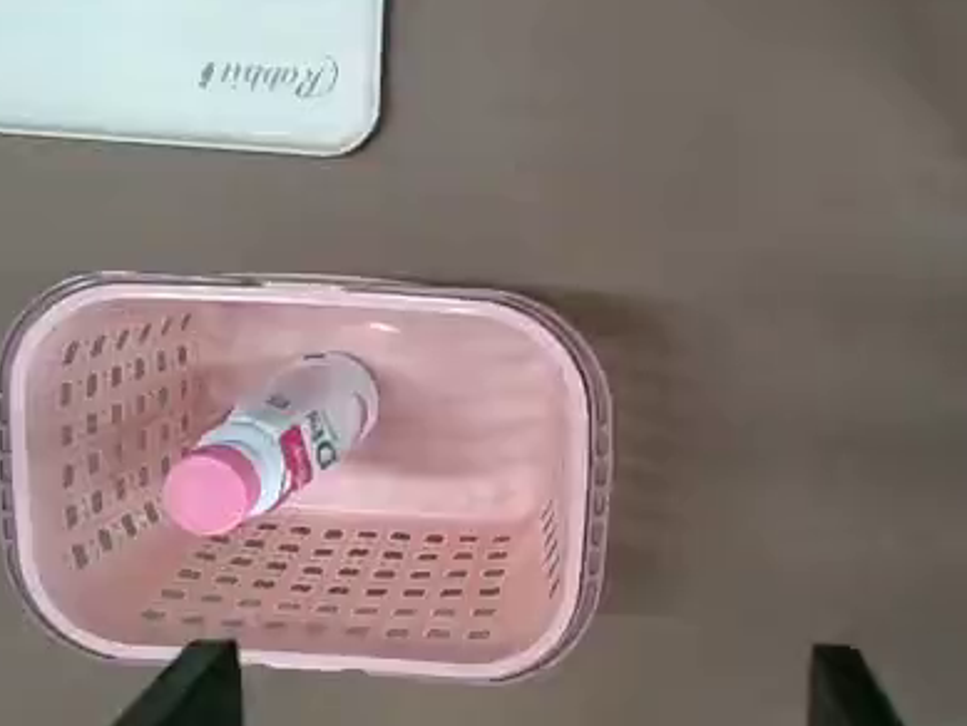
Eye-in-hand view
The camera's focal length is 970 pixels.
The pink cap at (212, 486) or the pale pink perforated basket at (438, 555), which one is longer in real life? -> pale pink perforated basket
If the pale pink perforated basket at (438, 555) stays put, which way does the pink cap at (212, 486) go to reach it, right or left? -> right
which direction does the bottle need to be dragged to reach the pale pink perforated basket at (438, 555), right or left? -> right
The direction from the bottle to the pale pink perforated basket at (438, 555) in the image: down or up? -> down
